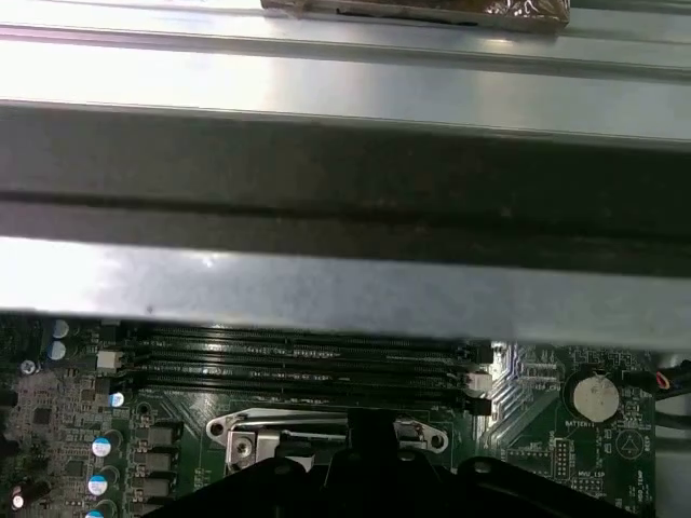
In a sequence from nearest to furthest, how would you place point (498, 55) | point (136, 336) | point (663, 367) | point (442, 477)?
point (442, 477) < point (136, 336) < point (663, 367) < point (498, 55)

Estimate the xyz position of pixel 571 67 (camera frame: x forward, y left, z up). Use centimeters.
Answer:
(22.3, -12.0, 10.3)

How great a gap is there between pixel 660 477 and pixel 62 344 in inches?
10.70

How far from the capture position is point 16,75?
0.22m

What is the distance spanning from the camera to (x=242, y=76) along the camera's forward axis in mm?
220

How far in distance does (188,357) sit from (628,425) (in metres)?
0.19

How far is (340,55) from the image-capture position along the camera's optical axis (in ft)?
0.73

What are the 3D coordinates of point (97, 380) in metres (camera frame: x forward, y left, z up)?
(0.164, 0.095, -0.045)

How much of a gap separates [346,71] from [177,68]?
0.09 m

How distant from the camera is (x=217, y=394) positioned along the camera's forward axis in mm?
182

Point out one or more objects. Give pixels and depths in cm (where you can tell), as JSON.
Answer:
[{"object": "case wall", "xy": [346, 174]}, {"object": "cpu cover", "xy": [254, 428], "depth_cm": 17.8}]

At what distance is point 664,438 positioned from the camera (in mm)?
199

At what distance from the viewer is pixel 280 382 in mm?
182

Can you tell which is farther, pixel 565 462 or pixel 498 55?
pixel 498 55

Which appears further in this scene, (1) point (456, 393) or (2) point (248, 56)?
(2) point (248, 56)

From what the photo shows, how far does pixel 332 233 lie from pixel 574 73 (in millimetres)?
241

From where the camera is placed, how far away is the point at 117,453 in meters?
0.18

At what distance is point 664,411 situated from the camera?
0.658ft
